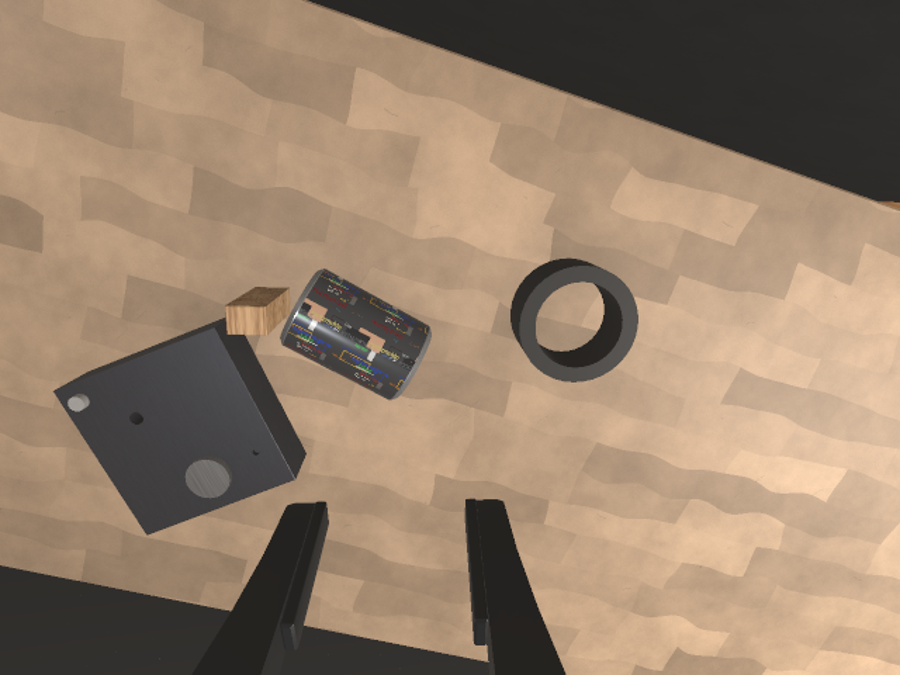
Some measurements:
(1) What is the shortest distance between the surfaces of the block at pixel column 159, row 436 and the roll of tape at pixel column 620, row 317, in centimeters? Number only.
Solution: 23.3
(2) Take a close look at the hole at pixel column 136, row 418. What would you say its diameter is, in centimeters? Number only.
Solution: 1.2
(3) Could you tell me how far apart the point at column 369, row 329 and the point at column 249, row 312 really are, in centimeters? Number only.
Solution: 9.1
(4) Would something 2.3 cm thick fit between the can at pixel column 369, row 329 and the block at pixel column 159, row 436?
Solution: Yes.
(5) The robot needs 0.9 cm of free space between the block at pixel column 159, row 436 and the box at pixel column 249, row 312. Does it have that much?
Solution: Yes.
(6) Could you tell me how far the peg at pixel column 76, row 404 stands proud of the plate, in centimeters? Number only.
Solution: 0.7
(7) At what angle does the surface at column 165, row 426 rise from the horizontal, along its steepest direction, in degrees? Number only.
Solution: 0
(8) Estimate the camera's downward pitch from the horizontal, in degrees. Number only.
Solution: 74
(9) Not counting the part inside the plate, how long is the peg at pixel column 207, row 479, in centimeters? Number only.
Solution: 0.7
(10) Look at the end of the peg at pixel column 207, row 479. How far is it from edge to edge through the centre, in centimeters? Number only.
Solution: 3.8
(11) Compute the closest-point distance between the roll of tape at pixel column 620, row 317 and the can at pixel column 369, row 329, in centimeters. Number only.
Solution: 7.5
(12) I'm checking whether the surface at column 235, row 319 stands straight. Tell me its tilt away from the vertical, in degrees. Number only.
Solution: 90
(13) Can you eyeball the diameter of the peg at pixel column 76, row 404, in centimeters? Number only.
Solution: 1.3
